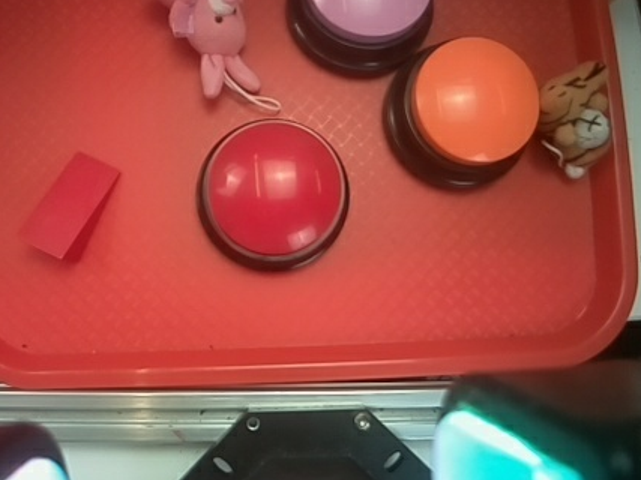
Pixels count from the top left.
The block at pixel (72, 207), compared to the tray at pixel (254, 335), appears on the left side in the image.
The side of the image the block at pixel (72, 207) must move toward to reach the red button is the right.
In image terms, the vertical direction the block at pixel (72, 207) must move to reach the tray at pixel (254, 335) is down.
For the tray at pixel (254, 335) versus the red button in the camera frame, the vertical direction is down.
